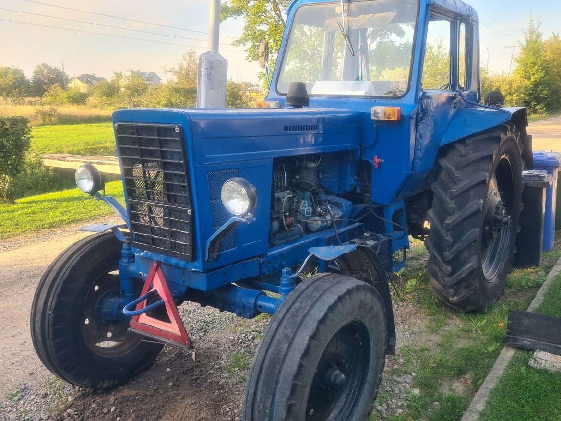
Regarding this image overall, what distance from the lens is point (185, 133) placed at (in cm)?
254

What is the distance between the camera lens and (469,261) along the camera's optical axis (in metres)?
3.86

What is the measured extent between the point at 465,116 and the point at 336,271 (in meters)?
1.95

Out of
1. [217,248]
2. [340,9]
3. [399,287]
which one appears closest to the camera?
[217,248]

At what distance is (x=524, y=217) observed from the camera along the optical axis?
527 cm

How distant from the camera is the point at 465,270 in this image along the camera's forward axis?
3857 millimetres

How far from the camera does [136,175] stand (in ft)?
9.59

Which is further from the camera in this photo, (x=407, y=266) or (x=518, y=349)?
(x=407, y=266)

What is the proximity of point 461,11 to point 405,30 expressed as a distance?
0.87 m

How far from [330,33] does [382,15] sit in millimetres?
530

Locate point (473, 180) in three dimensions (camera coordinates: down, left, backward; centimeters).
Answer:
(-24, -156, -383)

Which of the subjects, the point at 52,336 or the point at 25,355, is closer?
the point at 52,336

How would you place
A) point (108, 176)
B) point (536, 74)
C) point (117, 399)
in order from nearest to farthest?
point (117, 399) → point (108, 176) → point (536, 74)

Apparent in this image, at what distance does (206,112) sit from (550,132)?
23.3 m

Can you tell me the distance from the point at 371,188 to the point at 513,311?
150 centimetres

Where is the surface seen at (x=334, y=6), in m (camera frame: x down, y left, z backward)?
(-1.72, -0.46, -4.04)

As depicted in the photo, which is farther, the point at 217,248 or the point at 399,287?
the point at 399,287

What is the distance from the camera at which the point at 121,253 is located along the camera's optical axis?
3194mm

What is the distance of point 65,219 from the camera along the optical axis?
8419 mm

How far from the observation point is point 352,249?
2.91m

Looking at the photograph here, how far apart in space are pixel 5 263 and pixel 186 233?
4617mm

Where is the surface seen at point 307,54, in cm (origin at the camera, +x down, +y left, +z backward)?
(-139, -25, -431)

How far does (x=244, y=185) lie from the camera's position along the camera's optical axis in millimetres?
2356
